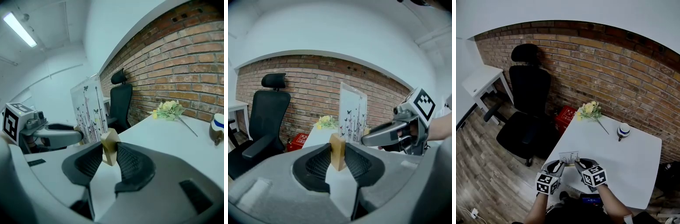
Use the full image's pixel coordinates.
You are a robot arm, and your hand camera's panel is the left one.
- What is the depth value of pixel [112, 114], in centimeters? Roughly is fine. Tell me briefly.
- Pixel [112, 114] lies at roughly 105 cm from the camera.
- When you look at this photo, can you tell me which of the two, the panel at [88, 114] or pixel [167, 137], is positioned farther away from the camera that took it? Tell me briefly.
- Of the panel at [88, 114] and pixel [167, 137], the more remote from the camera is pixel [167, 137].
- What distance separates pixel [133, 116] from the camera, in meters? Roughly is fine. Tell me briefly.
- In this image, the depth of pixel [133, 116] is roughly 1.07 m.
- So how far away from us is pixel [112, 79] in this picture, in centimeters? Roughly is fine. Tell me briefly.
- Pixel [112, 79] is at a depth of 94 cm.
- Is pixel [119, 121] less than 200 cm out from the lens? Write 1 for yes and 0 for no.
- 1
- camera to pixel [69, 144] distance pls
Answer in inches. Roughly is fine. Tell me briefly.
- From where the picture was taken, pixel [69, 144] is about 4 in away.
